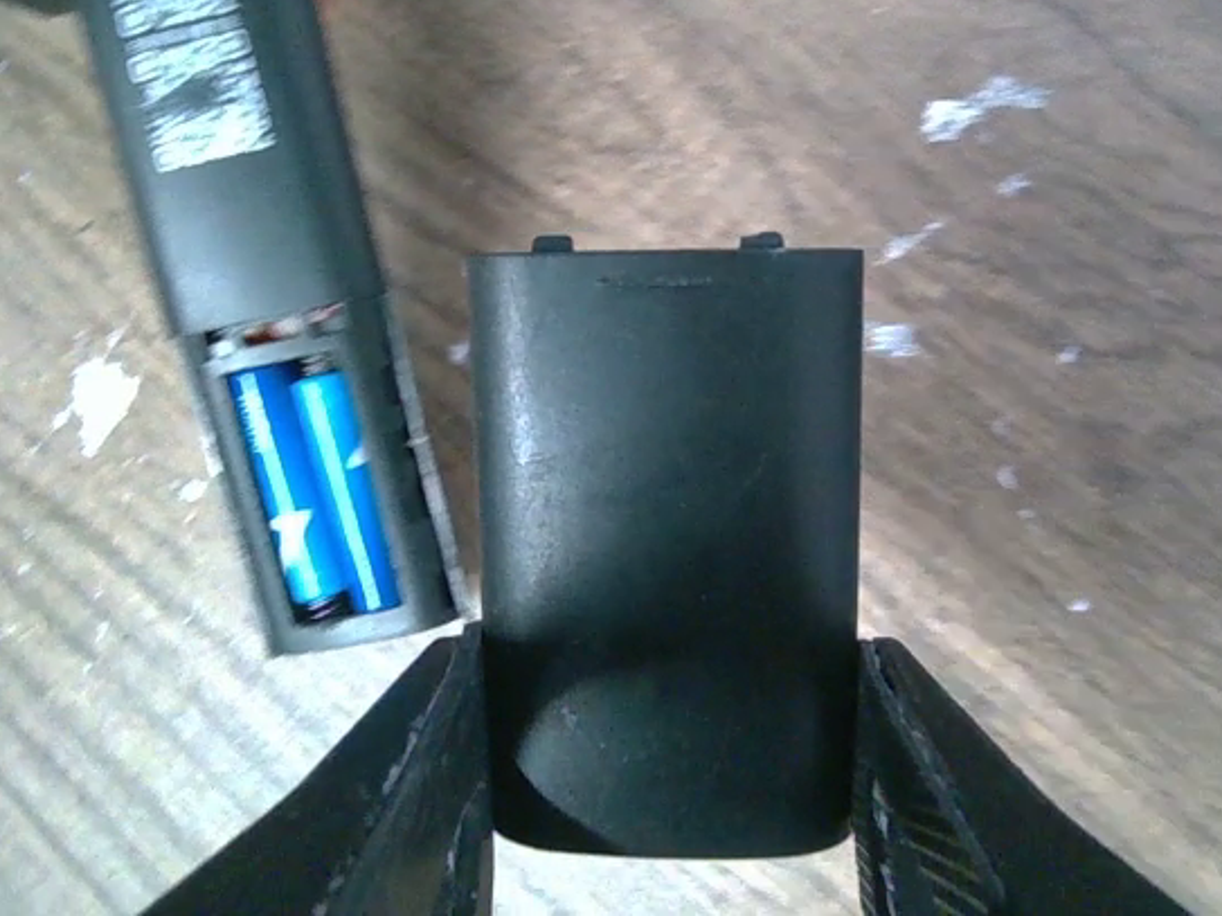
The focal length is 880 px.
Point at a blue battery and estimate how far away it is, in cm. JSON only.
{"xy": [322, 397], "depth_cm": 14.9}
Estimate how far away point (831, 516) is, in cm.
8.5
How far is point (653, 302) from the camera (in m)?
0.082
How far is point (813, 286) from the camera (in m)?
0.082
